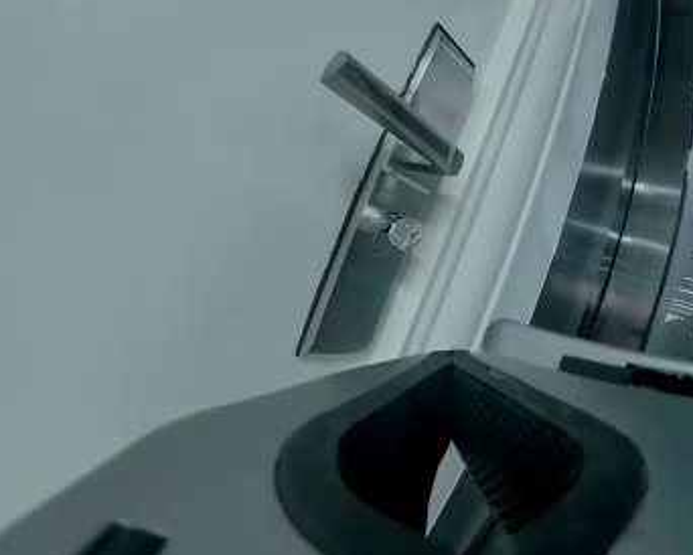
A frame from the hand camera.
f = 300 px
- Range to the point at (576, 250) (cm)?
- ~44.4 cm
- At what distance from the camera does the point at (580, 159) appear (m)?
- ~0.411 m
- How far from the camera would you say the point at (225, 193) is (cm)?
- ~20.6 cm
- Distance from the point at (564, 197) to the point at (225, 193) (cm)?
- ~49.2 cm
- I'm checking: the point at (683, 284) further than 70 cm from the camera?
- no
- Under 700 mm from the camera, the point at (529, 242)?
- yes
